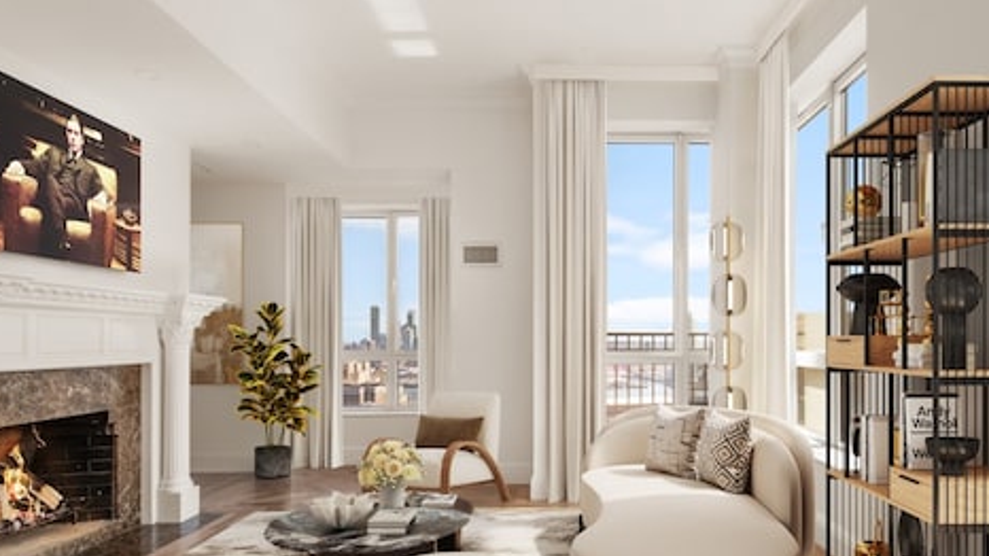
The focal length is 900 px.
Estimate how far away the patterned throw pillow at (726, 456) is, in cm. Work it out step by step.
Edges: (723, 410), (723, 491)
Actual size ≈ 36.5 cm
Size in pixels = 491 − 410 = 81 px
Depth = focal length × actual size / size in pixels = 900 × 36.5 / 81 = 405.6 cm
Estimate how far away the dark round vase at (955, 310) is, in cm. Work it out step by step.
Edges: (955, 266), (955, 370)
Actual size ≈ 31.5 cm
Size in pixels = 370 − 266 = 104 px
Depth = focal length × actual size / size in pixels = 900 × 31.5 / 104 = 272.6 cm
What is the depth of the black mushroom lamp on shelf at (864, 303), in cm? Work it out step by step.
Edges: (835, 288), (901, 288)
Actual size ≈ 24.4 cm
Size in pixels = 901 − 835 = 66 px
Depth = focal length × actual size / size in pixels = 900 × 24.4 / 66 = 332.7 cm
